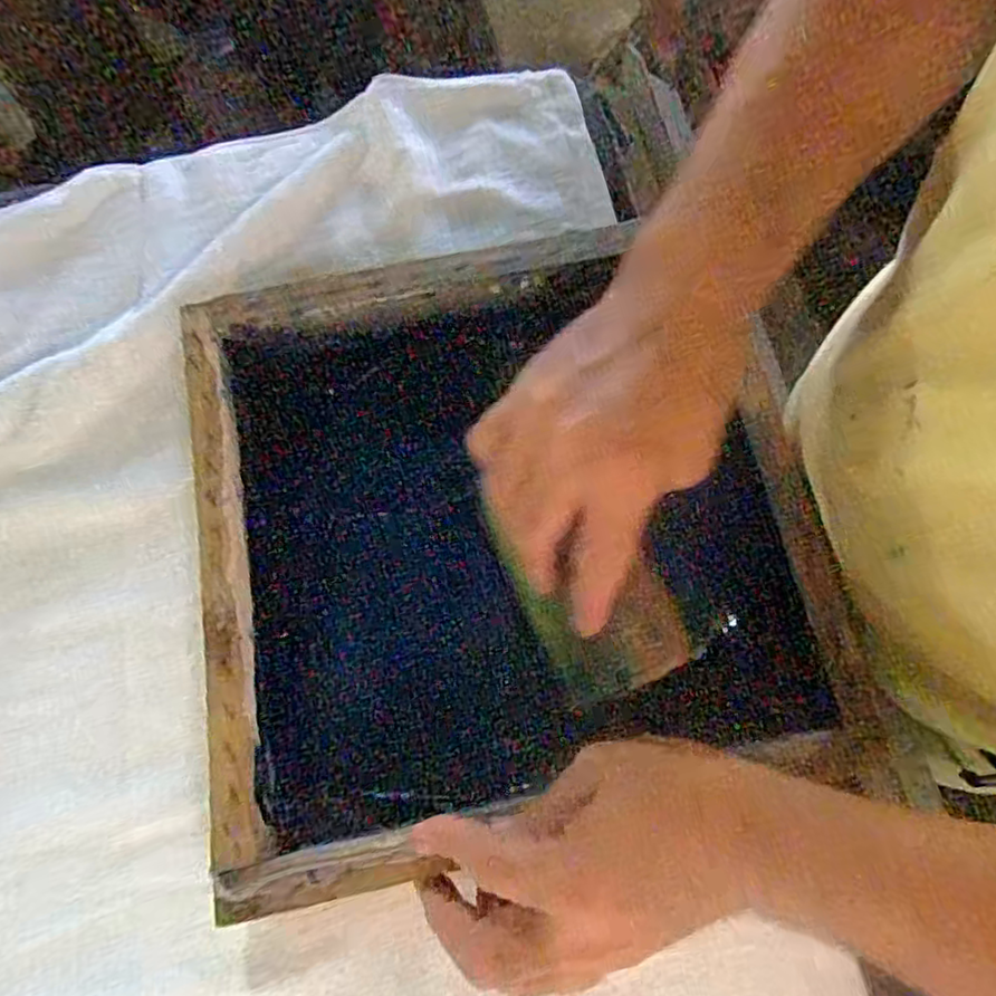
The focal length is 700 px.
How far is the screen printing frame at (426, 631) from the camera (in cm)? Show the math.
Endpoints: (206, 791), (870, 667)
True size ≈ 38.2 cm
Size in the image = √((870 - 206)² + (791 - 667)²) = 675 px
Distance from the camera = focal length · true size / size in the image = 700 · 38.2 / 675 = 39.6 cm
